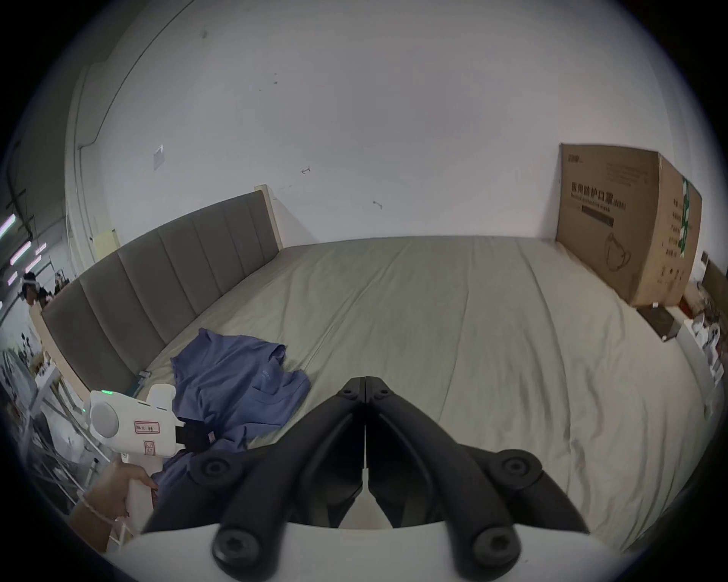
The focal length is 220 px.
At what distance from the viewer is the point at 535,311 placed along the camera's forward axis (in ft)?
1.342

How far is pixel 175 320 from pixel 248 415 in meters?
0.521

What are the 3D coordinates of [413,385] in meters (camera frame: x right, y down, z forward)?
(0.081, 0.154, 0.325)

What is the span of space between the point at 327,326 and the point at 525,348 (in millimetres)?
433

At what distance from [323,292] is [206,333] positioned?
376mm

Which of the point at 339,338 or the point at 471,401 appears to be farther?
the point at 339,338

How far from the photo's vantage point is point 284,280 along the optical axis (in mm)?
761

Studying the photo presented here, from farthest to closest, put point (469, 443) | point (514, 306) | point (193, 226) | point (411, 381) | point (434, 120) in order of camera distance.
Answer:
point (434, 120)
point (193, 226)
point (514, 306)
point (411, 381)
point (469, 443)

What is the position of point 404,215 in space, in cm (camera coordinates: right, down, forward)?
(19.4, -35.9, 96.6)

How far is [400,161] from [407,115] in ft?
0.719

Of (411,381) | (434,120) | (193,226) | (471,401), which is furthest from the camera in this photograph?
(434,120)

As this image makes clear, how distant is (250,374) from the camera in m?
0.377

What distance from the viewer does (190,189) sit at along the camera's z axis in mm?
1112

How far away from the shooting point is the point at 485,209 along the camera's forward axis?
0.852 metres

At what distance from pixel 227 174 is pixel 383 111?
963 millimetres

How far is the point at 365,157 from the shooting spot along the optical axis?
858mm

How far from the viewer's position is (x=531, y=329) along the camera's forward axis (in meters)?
0.366

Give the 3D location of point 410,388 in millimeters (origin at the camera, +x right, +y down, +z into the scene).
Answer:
(75, 157, 323)

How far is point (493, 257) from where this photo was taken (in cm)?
67.8

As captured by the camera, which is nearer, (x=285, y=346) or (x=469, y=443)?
(x=469, y=443)

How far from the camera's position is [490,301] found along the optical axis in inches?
18.80

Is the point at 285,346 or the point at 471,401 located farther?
the point at 285,346

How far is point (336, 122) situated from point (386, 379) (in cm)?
103.8
